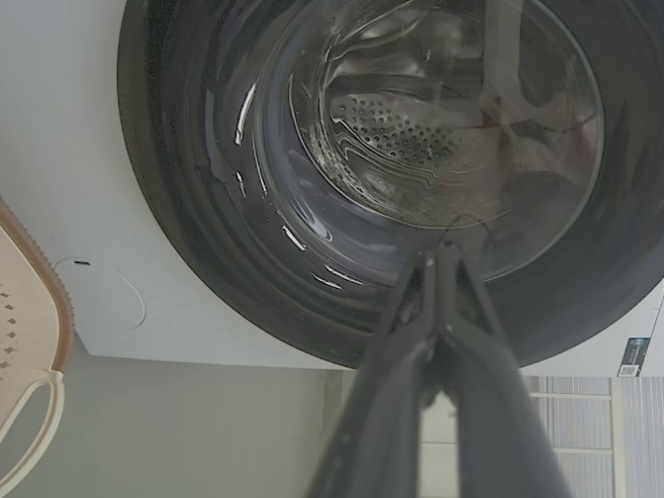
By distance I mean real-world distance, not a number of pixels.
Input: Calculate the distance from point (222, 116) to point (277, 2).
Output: 108 millimetres.
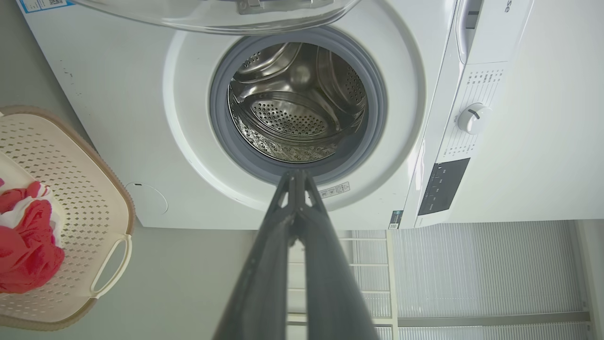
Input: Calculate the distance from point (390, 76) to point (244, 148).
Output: 342 millimetres.
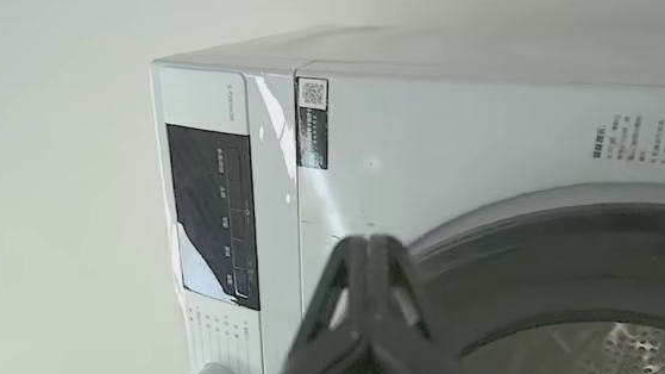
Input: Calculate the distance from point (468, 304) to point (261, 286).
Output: 185 millimetres.
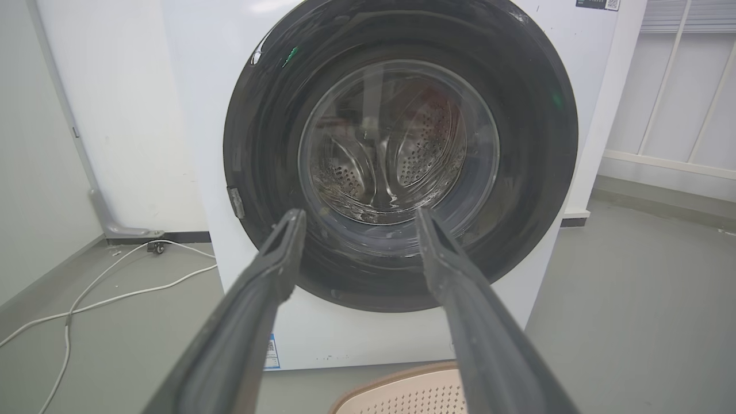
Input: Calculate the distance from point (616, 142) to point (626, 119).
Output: 131 millimetres.
